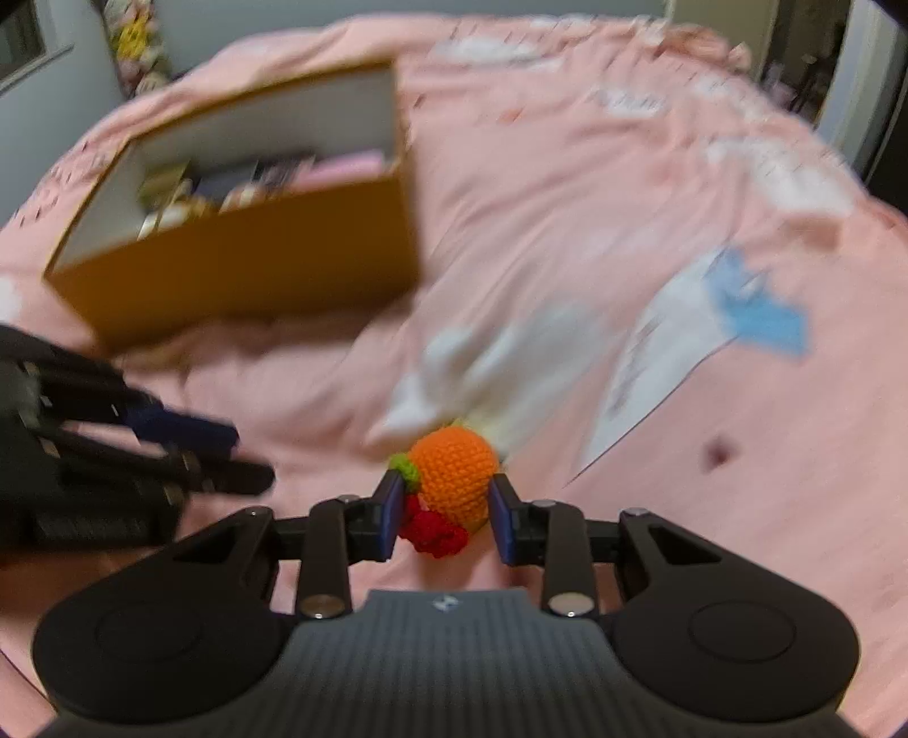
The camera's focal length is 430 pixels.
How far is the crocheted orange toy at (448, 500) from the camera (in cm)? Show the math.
True size ~ 4.6 cm
Edge pixels: (439, 430), (456, 552)
Size in pixels = sqrt((456 - 439)**2 + (552 - 430)**2) = 123 px
Distance = focal length * true size / size in pixels = 430 * 4.6 / 123 = 16.1 cm
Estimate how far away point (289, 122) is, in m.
0.349
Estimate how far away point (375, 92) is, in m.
0.334
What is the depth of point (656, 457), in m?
0.140
